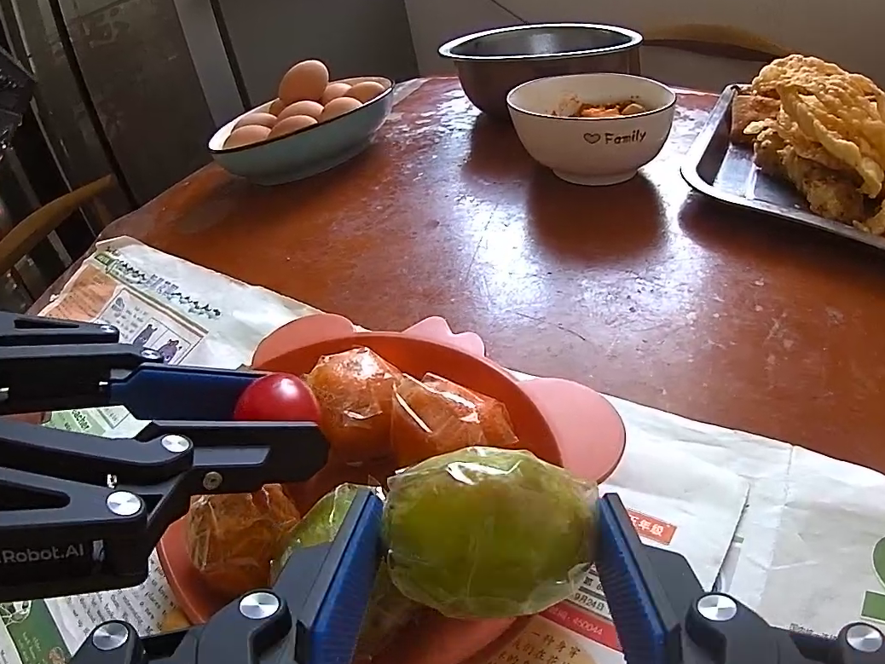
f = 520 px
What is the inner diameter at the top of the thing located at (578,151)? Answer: 109 mm
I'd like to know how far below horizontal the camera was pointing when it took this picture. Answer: 40 deg
